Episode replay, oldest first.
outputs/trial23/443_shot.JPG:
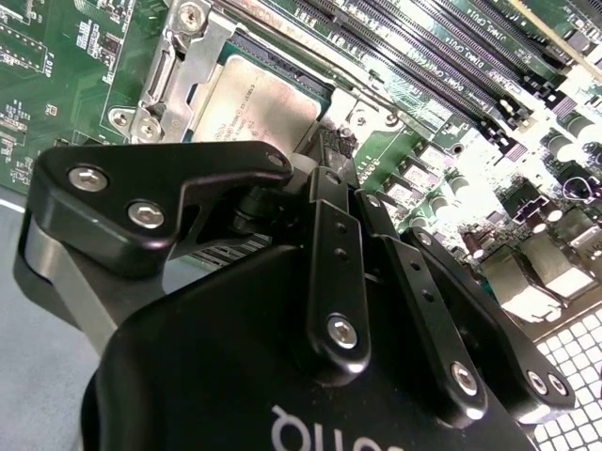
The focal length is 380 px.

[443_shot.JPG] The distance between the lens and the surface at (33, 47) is 13.6 centimetres.
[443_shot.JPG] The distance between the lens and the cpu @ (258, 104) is 14.0 centimetres.
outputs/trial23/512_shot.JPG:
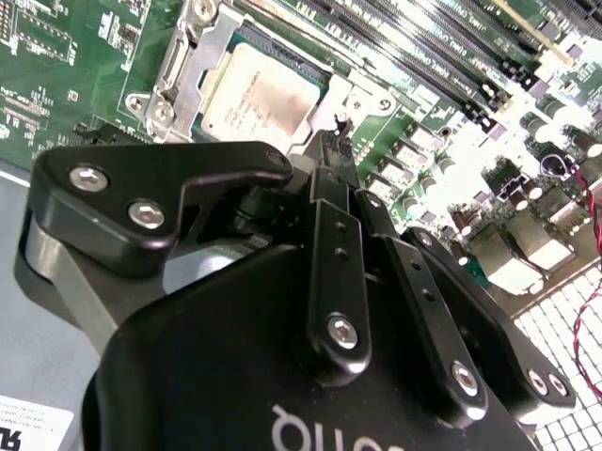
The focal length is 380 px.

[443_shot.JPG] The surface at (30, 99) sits 14.8 centimetres from the camera.
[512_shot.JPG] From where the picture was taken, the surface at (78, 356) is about 14.4 centimetres away.
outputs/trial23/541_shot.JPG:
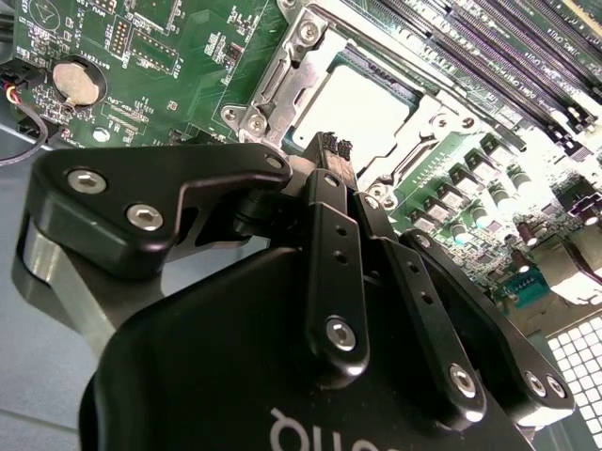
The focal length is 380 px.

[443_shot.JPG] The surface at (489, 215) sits 17.9 centimetres from the camera.
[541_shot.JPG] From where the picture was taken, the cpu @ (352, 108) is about 16.4 centimetres away.
